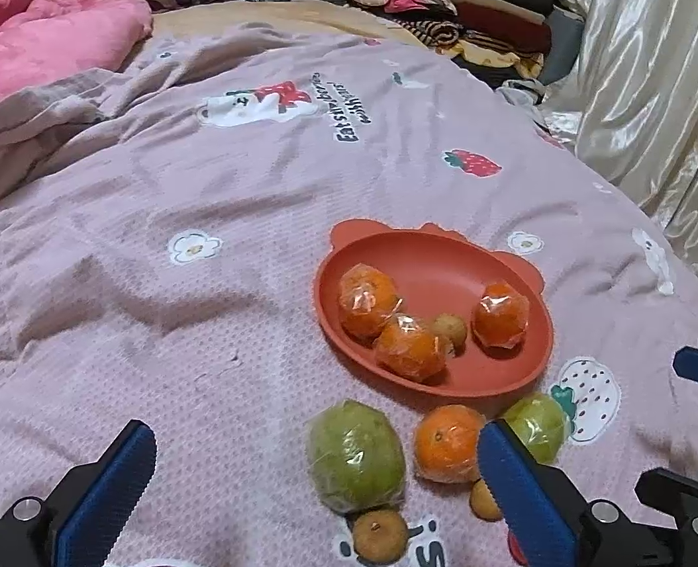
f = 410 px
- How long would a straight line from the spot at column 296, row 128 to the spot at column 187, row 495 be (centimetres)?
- About 36.9 centimetres.
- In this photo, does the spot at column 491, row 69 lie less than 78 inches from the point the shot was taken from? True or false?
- true
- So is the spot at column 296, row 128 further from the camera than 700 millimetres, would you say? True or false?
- false
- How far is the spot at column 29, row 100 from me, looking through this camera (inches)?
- The camera is 10.1 inches from the spot at column 29, row 100.
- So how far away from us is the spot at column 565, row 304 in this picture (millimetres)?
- The spot at column 565, row 304 sits about 291 millimetres away.
